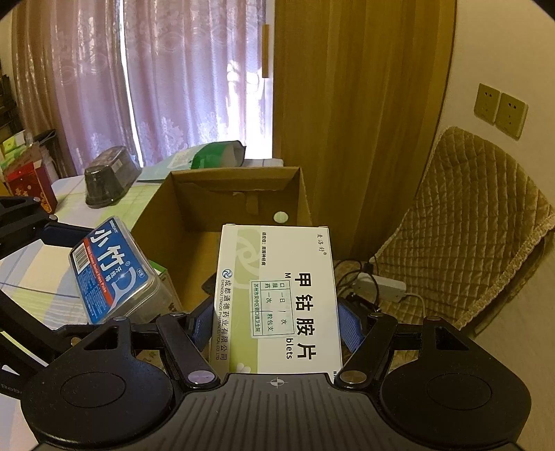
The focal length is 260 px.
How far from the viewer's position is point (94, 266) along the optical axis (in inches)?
5.57

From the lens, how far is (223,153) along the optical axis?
21.69 inches

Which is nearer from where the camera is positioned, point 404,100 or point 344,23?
point 344,23

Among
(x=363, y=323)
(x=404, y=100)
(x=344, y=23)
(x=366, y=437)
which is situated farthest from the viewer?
(x=404, y=100)

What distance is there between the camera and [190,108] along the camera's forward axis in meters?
1.316

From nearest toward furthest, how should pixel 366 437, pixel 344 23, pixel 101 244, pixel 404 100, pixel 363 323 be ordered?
pixel 366 437 → pixel 363 323 → pixel 101 244 → pixel 344 23 → pixel 404 100

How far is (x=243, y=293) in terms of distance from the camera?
0.426 ft

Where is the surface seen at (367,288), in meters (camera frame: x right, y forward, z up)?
(0.262, 0.708, -0.138)

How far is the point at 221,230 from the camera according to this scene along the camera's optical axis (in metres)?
0.461

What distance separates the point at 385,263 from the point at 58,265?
90.8cm

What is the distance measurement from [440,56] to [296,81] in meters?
0.428

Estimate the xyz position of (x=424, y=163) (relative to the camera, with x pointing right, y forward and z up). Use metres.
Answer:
(0.477, 0.716, 0.249)

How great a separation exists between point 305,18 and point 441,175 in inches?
20.39

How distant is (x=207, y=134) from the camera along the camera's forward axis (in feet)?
4.664

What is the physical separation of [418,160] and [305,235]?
2.470ft

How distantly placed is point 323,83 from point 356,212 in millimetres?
444

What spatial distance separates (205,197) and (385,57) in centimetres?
56.7

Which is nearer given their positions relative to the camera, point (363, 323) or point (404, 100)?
point (363, 323)

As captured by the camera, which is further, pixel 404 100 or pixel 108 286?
pixel 404 100

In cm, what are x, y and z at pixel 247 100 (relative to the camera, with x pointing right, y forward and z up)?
(-15.9, 127.7, 77.1)

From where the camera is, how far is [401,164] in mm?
725

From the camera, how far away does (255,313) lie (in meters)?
0.125

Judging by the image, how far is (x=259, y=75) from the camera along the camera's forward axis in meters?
1.177
